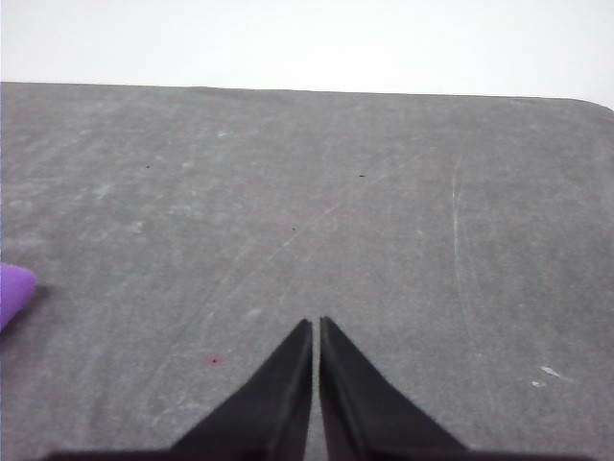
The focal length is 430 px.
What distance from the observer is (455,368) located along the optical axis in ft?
0.821

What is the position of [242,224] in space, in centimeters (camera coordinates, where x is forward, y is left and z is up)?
(37.1, 6.3, 0.4)

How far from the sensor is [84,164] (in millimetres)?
460

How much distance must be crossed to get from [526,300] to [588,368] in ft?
0.191

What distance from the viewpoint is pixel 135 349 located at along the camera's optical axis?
0.258 m

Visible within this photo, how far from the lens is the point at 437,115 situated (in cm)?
60.1

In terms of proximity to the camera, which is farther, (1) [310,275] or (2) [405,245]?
(2) [405,245]

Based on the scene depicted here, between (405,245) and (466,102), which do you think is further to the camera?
(466,102)

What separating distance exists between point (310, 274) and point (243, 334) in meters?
0.071

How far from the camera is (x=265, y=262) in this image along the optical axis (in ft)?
1.077

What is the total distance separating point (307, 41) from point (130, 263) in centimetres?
46.3

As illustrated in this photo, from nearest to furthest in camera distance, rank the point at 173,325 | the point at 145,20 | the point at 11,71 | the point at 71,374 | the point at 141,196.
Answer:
1. the point at 71,374
2. the point at 173,325
3. the point at 141,196
4. the point at 145,20
5. the point at 11,71

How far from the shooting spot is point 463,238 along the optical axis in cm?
35.8

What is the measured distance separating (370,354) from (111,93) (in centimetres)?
59.7

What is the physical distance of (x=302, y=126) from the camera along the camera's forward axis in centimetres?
56.2

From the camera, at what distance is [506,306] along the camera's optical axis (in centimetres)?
29.3

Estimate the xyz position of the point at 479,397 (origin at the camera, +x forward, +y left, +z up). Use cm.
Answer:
(23.5, -8.8, -9.0)

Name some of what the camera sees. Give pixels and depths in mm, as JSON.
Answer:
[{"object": "cloth", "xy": [12, 290], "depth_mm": 262}]
